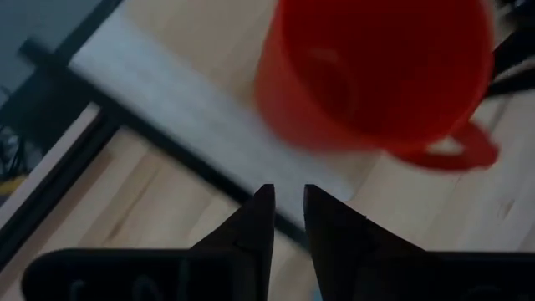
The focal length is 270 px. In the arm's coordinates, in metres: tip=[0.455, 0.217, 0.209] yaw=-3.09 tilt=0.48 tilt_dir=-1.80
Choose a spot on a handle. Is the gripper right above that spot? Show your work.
Handle: pixel (478, 155)
Spot straight below the gripper: (253, 189)
Offset right in the picture: about 0.081 m
Offset up in the picture: about 0.019 m
Picture right, in the arm's axes = (cos(yaw), sin(yaw)) = (cos(-3.09), sin(-3.09)) = (-0.999, -0.052)
Picture up, in the arm's axes = (-sin(yaw), cos(yaw)) = (0.052, -0.999)
Move = offset right * picture right + offset up * picture up = 0.081 * (-0.999, -0.052) + 0.019 * (0.052, -0.999) = (-0.080, -0.023) m
Goal = tip + move = (0.455, 0.217) + (-0.080, -0.023) = (0.375, 0.194) m
Length of the move = sqrt((-0.080)^2 + (-0.023)^2) = 0.083 m
Lined up (within 0.02 m)? 0.083 >= 0.02, so no
